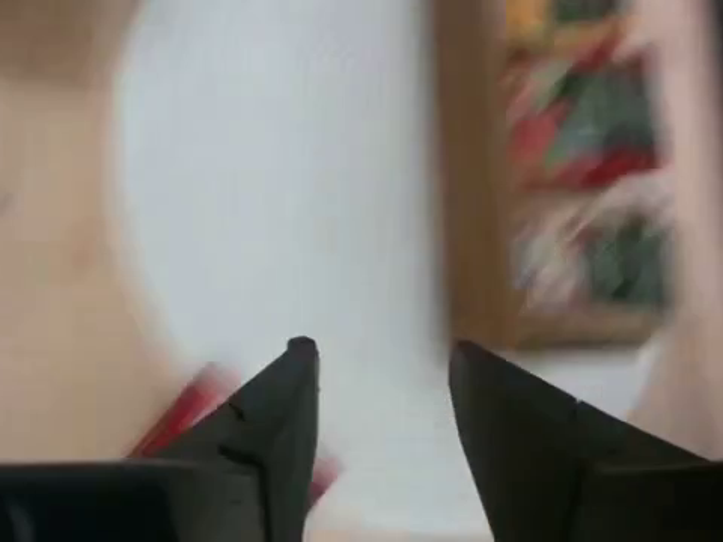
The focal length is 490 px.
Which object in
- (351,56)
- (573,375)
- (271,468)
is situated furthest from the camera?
(573,375)

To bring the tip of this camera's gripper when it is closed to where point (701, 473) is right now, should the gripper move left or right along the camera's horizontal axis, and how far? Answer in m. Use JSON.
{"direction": "right", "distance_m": 0.024}

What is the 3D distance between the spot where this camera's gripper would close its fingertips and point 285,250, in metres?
0.122

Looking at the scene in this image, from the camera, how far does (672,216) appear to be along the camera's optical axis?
15.06 inches

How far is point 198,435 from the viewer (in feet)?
0.208

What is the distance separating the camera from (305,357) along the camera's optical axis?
0.309 feet

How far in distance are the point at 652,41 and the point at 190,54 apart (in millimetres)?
374

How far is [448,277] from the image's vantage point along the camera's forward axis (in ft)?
0.835

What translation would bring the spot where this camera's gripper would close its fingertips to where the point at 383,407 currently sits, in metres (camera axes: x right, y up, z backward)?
(0.005, -0.045, -0.122)

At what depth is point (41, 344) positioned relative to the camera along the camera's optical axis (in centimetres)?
17.0

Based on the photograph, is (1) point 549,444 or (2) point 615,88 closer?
(1) point 549,444

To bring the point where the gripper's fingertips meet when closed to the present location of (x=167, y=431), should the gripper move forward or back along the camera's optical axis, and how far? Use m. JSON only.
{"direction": "forward", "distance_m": 0.075}

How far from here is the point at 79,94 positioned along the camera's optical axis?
19.1cm

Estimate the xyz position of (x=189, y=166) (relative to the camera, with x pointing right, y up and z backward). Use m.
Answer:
(-0.074, 0.045, -0.206)

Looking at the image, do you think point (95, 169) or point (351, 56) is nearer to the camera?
point (95, 169)

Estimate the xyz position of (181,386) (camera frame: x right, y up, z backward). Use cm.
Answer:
(-7.1, -4.6, -19.0)

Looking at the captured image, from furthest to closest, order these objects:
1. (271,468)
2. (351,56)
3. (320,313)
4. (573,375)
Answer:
(573,375) > (351,56) > (320,313) > (271,468)

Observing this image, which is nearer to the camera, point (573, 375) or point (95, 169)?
point (95, 169)

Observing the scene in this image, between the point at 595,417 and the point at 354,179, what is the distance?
19.0 centimetres

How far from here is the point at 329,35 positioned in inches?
9.90

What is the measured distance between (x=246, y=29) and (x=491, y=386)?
212 mm

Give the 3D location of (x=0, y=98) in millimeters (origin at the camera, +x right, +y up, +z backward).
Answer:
(-136, 65, -177)

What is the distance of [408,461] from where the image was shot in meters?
0.233

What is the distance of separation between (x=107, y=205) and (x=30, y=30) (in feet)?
0.246

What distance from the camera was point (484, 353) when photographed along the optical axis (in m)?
0.099

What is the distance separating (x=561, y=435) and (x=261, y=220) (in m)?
0.174

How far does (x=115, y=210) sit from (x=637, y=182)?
0.239 metres
